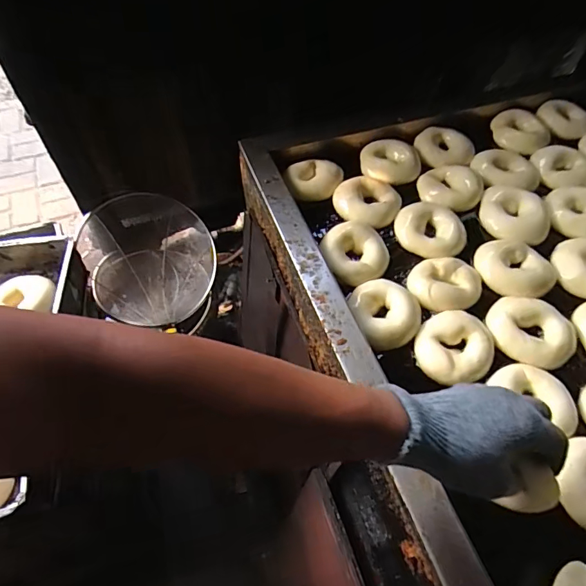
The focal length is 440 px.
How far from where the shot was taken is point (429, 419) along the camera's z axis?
0.319 m

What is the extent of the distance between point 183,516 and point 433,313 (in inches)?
34.28

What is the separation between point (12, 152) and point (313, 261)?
2.456m

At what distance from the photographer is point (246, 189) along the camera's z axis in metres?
0.751

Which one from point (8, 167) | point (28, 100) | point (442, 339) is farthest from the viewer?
point (8, 167)

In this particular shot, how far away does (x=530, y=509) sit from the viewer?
1.305ft

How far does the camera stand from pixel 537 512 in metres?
0.400

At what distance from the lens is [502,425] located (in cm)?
32.7

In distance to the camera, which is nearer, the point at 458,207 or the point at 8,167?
the point at 458,207

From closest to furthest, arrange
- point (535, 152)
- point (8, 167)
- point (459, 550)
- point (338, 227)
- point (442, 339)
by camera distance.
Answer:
point (459, 550)
point (442, 339)
point (338, 227)
point (535, 152)
point (8, 167)

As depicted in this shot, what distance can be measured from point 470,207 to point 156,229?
34.66 inches

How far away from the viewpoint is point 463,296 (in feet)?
1.926

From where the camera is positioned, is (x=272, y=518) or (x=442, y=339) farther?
(x=272, y=518)

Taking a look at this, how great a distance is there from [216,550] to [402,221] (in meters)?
0.905

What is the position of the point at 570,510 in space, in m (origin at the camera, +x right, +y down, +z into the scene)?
(0.283, 0.222, 0.446)

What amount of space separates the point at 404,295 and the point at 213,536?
856 millimetres

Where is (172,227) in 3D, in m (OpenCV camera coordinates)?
(-0.346, -0.187, 1.254)

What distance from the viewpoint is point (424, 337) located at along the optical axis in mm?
558

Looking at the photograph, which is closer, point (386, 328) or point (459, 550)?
point (459, 550)

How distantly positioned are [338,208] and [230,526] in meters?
0.847

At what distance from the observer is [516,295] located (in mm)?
592

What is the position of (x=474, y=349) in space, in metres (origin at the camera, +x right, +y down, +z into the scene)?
(0.227, 0.071, 0.549)

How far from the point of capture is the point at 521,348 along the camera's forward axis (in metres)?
0.548
